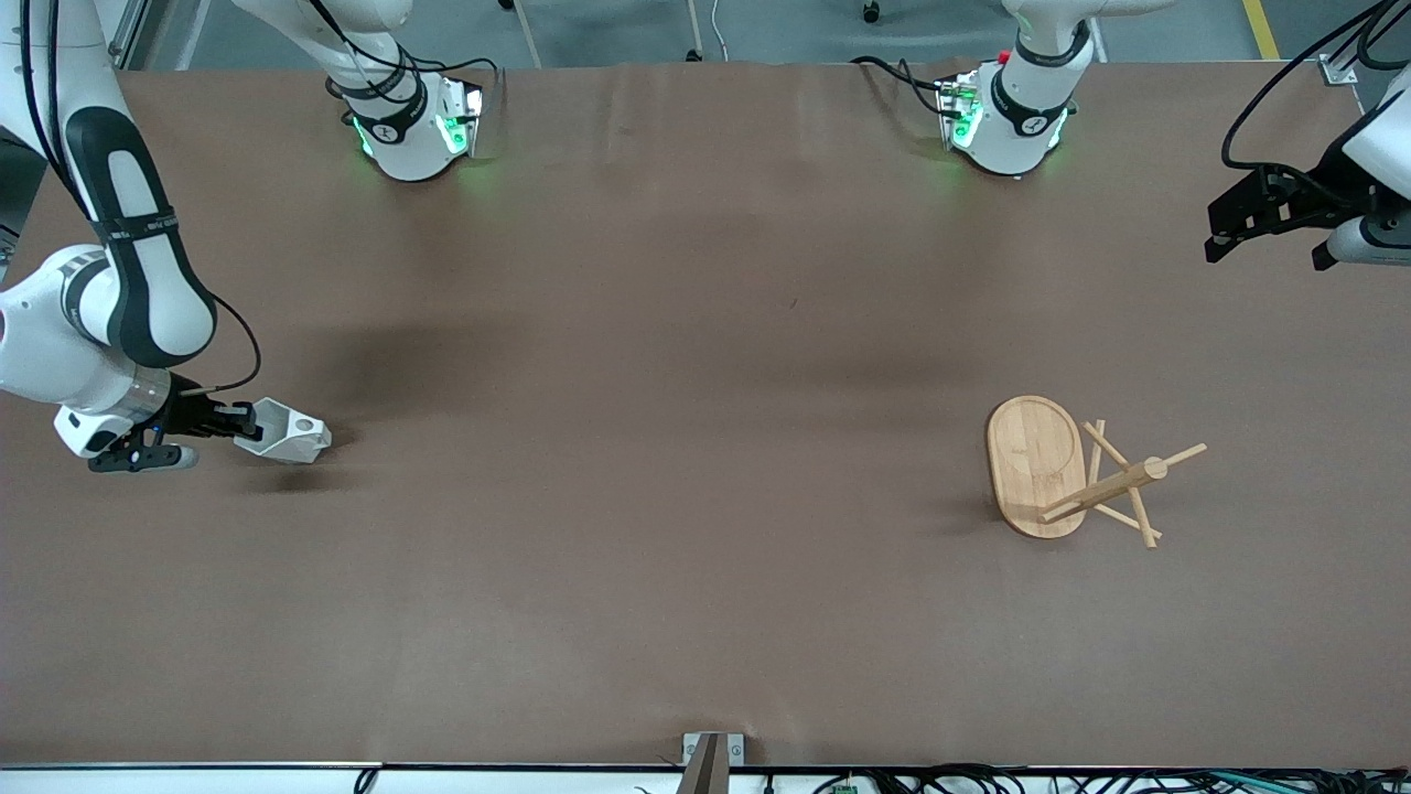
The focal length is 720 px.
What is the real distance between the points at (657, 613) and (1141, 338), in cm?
88.7
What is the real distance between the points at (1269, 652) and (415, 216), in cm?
149.0
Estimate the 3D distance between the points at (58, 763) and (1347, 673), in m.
1.755
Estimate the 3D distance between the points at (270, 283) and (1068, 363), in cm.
133.9
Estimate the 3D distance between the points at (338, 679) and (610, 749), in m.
0.394
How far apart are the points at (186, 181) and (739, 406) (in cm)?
109.2
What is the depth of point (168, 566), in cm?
106.6
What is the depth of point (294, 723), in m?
0.987
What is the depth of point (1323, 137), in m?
1.306
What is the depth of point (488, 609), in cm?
103.7
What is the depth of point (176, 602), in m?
1.047
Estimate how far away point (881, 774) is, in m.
0.950
